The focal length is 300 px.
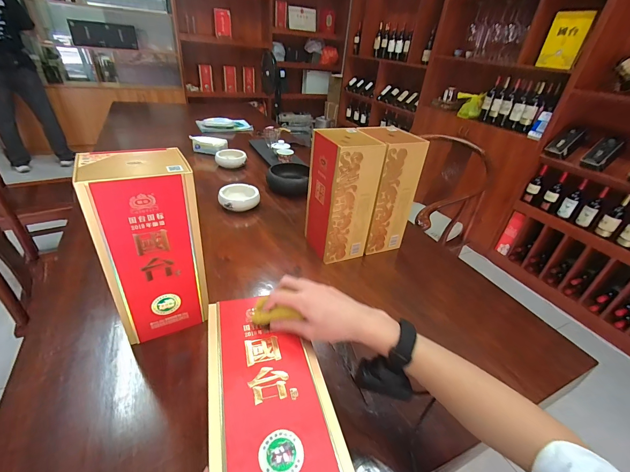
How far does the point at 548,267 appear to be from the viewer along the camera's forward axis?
223.5 cm

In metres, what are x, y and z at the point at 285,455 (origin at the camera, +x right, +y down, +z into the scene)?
(-0.031, 0.225, 0.308)

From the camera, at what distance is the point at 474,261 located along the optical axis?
8.508 ft

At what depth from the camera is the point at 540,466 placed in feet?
1.040

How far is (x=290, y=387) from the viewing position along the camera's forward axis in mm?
367

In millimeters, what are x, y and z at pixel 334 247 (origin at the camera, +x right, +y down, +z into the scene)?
(49, 29, 751)

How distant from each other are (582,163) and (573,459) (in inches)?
86.54

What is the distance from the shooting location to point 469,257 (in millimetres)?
2592

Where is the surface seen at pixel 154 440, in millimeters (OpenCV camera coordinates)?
(-222, 284, 414)

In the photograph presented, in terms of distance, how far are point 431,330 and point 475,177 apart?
1283mm

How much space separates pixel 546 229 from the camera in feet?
7.057

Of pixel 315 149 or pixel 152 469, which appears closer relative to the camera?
pixel 152 469

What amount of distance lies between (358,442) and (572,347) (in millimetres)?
524

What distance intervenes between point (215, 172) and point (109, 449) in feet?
3.448

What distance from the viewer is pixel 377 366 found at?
375mm

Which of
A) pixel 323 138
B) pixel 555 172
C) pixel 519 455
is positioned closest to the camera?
pixel 519 455

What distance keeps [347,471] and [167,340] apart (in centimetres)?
38.8

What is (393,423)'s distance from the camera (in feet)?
1.527

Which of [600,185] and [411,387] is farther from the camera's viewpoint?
[600,185]

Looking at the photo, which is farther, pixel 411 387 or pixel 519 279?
pixel 519 279

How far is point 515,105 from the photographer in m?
2.135

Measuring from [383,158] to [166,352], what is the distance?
577 millimetres

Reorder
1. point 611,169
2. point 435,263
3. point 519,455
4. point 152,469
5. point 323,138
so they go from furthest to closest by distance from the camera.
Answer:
point 611,169, point 435,263, point 323,138, point 152,469, point 519,455
